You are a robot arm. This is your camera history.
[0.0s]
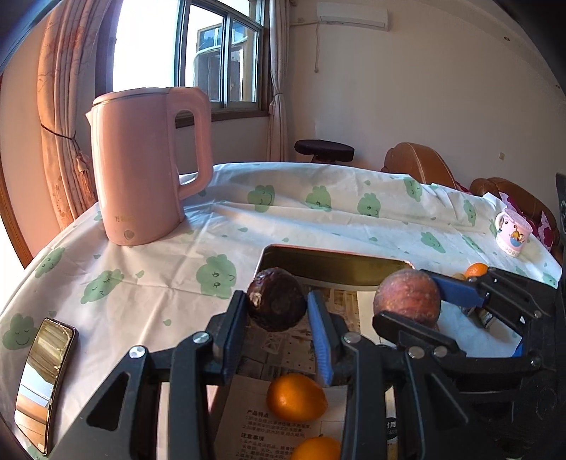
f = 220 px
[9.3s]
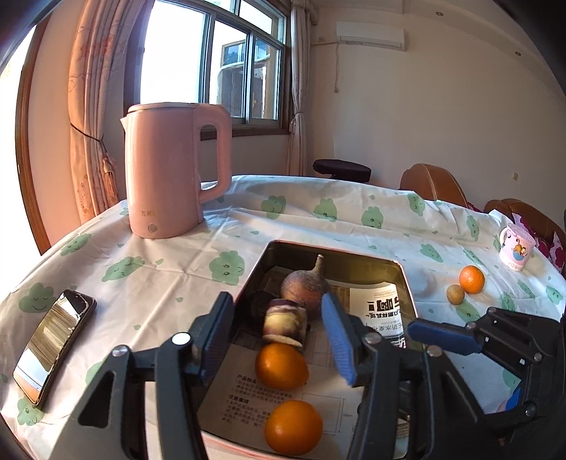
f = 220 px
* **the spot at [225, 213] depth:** 382mm
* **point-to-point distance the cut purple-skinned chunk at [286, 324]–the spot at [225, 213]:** 279mm
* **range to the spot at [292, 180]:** 412mm
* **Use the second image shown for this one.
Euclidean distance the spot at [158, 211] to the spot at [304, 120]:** 2257mm
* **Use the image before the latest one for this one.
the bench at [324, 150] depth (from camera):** 1825mm
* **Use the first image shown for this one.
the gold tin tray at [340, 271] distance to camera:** 207mm
